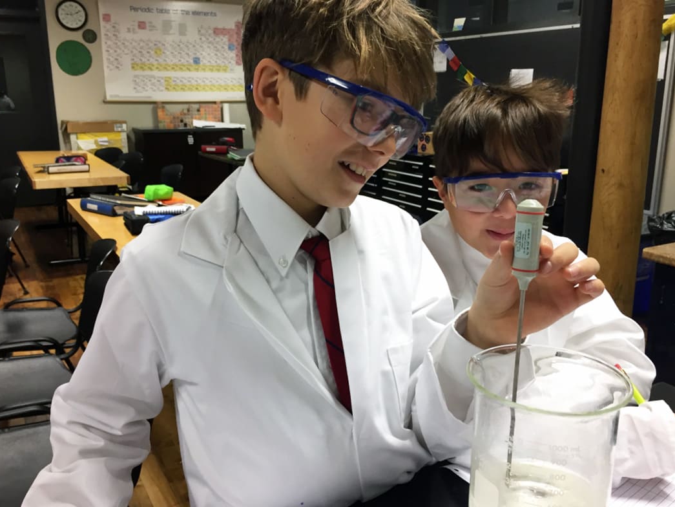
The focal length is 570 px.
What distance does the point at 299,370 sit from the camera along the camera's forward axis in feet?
2.93

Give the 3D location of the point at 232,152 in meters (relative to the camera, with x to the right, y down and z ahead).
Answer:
(-0.94, -0.90, 5.10)

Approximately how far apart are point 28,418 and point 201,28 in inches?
253

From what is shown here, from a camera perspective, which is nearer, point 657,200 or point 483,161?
point 483,161

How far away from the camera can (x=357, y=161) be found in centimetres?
87

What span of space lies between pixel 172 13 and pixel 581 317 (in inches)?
302

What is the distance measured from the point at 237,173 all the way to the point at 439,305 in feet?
1.48

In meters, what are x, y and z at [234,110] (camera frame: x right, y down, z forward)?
(-1.52, -2.09, 8.43)

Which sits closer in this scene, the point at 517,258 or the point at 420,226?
the point at 517,258

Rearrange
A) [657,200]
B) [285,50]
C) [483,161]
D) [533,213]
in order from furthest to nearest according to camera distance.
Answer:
1. [657,200]
2. [483,161]
3. [285,50]
4. [533,213]

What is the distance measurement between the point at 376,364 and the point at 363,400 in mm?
72

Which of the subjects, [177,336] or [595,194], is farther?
[595,194]

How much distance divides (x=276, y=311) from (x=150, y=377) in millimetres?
223

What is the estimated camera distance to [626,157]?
2202mm

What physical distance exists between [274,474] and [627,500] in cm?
54

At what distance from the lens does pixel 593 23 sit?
7.24ft

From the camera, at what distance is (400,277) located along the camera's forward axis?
108cm

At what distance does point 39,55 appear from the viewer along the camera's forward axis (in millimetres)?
7219

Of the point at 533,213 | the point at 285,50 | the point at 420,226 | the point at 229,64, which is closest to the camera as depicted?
the point at 533,213

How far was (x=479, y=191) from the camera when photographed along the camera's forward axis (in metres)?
1.25

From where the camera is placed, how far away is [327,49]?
0.84 meters

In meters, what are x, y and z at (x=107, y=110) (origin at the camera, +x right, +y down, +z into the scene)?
(-3.01, -1.86, 7.51)

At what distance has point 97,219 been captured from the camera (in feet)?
11.4
